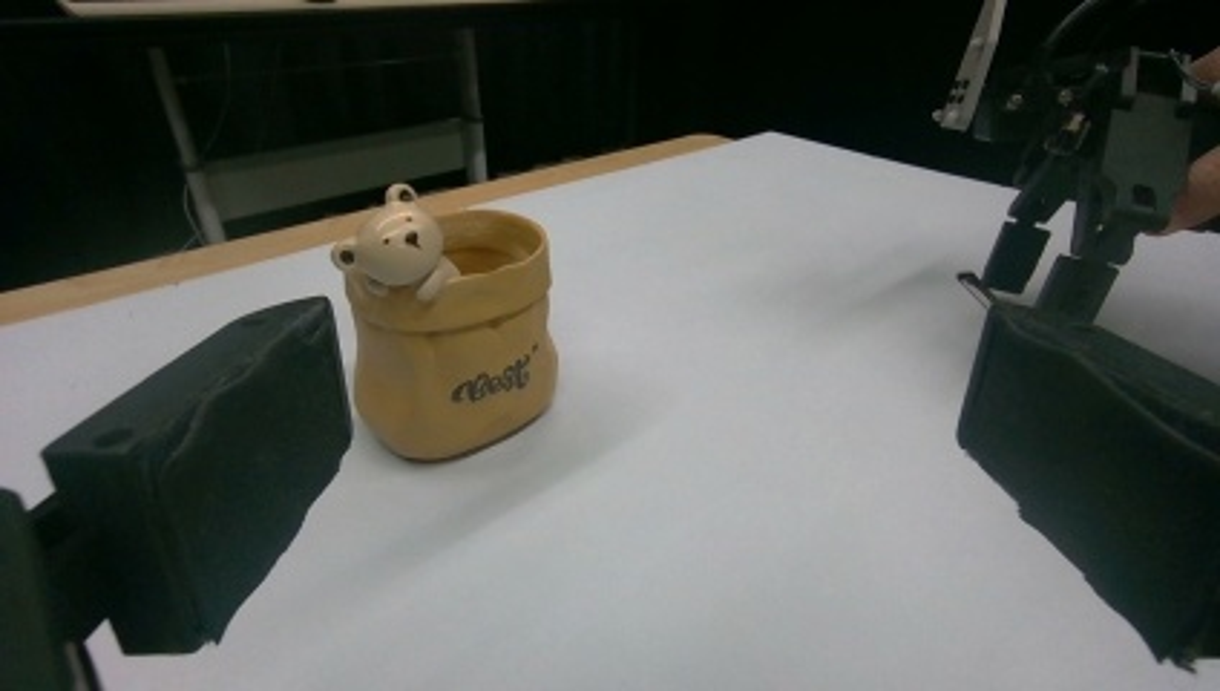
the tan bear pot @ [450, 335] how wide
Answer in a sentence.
The real width of the tan bear pot @ [450, 335] is roughly 72 millimetres.

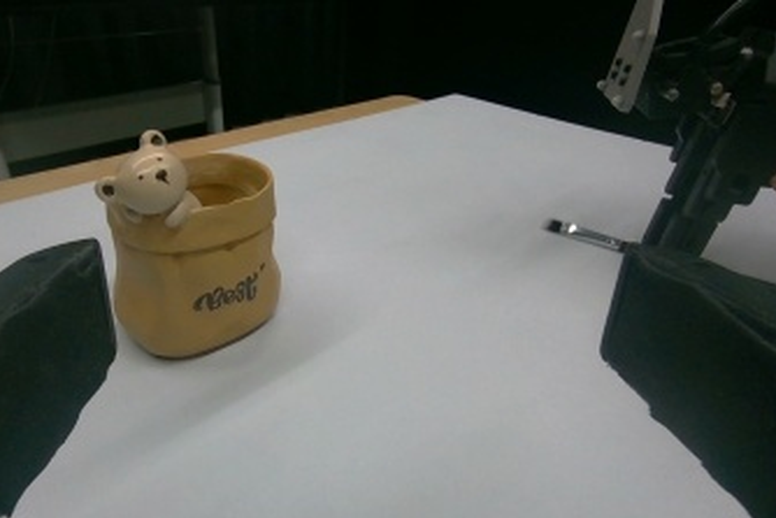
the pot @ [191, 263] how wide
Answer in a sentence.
The real width of the pot @ [191, 263] is roughly 72 millimetres.

